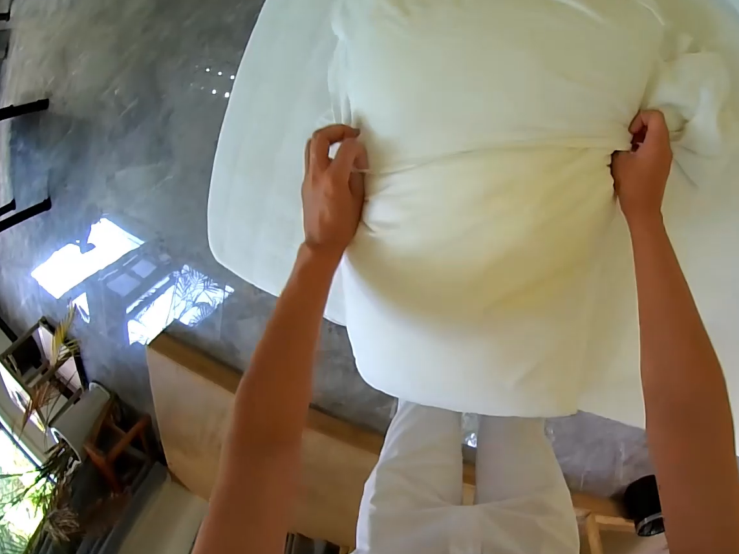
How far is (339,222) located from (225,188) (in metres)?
0.319

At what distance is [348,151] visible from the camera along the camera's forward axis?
1.511ft

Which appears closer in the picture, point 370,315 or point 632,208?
point 632,208

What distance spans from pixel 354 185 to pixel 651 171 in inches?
14.32

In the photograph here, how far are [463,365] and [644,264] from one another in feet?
0.912

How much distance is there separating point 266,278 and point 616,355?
64.0 cm

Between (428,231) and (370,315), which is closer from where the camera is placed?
(428,231)

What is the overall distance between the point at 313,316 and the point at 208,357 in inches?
54.53

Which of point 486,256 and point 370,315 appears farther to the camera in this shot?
point 370,315

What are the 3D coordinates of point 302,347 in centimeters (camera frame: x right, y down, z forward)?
(-7.6, 7.7, 43.2)

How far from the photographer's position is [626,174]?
1.274 ft

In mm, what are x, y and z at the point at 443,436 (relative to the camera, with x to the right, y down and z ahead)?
(131, 305, 702)

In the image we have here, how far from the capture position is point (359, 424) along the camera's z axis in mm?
1626

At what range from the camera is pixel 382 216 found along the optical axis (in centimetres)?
45.9

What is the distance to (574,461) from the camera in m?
1.487

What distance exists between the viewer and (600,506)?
5.192 feet

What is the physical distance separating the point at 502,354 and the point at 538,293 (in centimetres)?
9.7

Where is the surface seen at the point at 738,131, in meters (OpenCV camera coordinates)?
(0.512, -0.226, 0.354)

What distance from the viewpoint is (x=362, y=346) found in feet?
2.069

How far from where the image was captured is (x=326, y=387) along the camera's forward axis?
159.5cm

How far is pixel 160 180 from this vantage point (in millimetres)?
1391
